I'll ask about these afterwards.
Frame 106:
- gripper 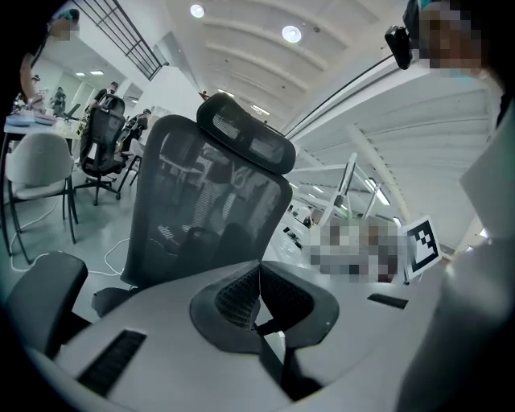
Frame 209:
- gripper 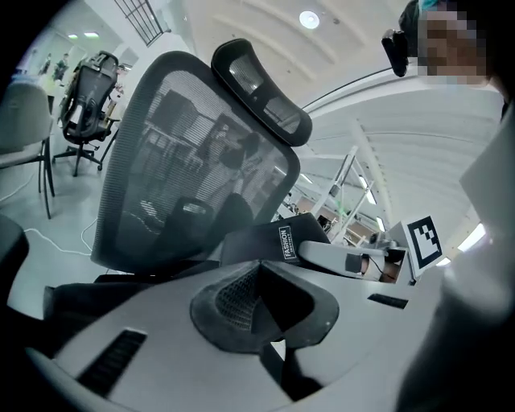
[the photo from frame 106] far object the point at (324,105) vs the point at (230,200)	point at (324,105)
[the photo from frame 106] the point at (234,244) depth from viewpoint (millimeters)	408
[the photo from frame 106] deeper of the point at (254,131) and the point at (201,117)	point at (254,131)
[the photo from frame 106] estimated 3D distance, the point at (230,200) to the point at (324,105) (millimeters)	2437
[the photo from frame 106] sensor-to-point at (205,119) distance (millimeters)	278
